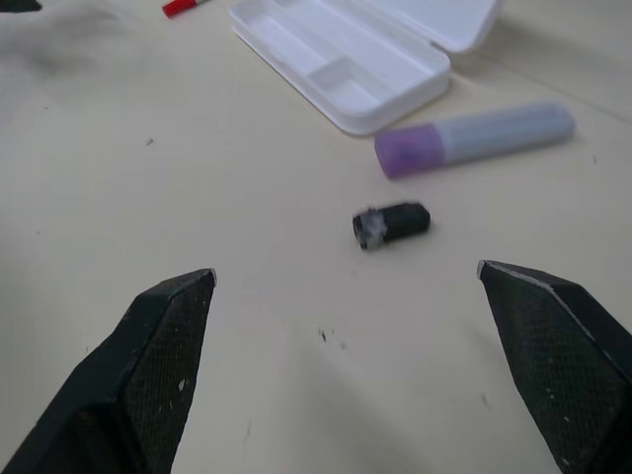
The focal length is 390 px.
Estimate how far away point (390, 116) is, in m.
0.243
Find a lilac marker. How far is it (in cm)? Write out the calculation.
Position in the image: (439, 143)
Endpoints: (378, 157), (572, 118)
Size in pixels = √((572 - 378)² + (157 - 118)²) = 198 px
Real size ≈ 11.3 cm
Distance = focal length · real size / size in pixels = 390 · 11.3 / 198 = 22.3 cm
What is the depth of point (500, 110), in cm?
22.7
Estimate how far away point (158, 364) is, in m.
0.066
